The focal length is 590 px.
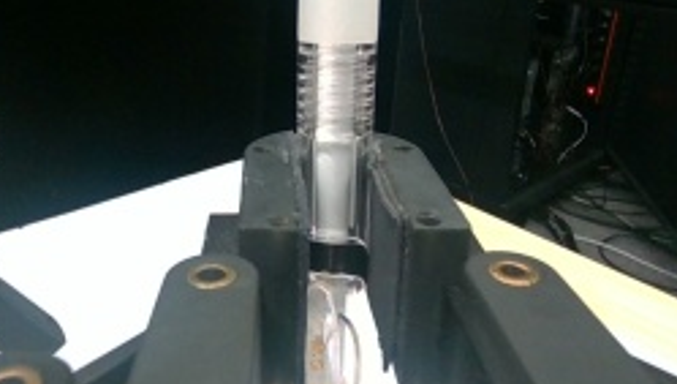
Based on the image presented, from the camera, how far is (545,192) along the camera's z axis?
79.86 inches

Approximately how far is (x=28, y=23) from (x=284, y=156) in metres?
1.081

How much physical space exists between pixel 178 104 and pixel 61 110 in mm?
285

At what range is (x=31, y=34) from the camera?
0.996m

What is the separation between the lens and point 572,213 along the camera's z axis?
206.5 cm

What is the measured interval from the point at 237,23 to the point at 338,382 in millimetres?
1369

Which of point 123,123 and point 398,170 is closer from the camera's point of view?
point 398,170

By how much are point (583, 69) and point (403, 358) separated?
2326 mm

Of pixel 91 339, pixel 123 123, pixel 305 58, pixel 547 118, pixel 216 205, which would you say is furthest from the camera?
pixel 547 118

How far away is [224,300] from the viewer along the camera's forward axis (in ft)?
0.219

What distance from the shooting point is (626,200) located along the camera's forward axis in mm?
2180

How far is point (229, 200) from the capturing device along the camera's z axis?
0.518 m

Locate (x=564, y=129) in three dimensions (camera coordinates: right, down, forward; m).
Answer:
(0.778, -0.222, 2.140)

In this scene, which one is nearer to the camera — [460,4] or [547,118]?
[460,4]

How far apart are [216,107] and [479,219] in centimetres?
100.1

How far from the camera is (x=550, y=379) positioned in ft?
0.190

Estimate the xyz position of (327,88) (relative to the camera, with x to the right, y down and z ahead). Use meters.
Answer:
(-0.002, -0.018, 0.102)

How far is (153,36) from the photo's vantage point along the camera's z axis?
1.205 meters

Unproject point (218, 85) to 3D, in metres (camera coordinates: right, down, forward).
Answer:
(-0.290, -0.256, 1.392)

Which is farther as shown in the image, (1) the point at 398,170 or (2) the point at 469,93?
(2) the point at 469,93

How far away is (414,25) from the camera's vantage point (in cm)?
174.6

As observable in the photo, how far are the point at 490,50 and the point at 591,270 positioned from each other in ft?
4.392

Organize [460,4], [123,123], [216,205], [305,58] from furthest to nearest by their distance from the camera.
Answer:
[460,4] → [123,123] → [216,205] → [305,58]
